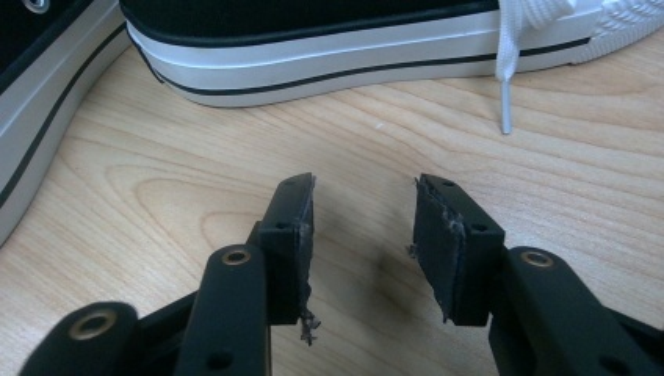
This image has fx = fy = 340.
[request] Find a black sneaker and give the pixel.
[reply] (x=353, y=39)
